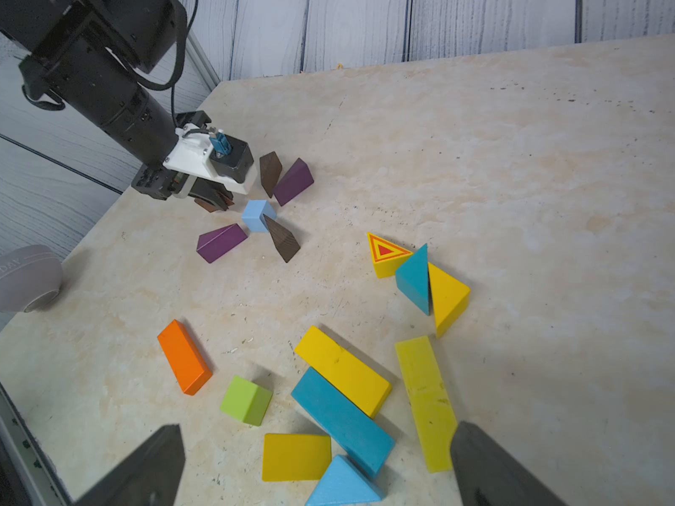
point (286, 123) or point (272, 68) farther away - Point (272, 68).
camera range to point (535, 283) - 0.25 m.
distance from camera to point (544, 104) - 0.35 m.
point (286, 123) / point (544, 104) distance - 0.37 m.
depth at point (338, 176) - 0.39 m.
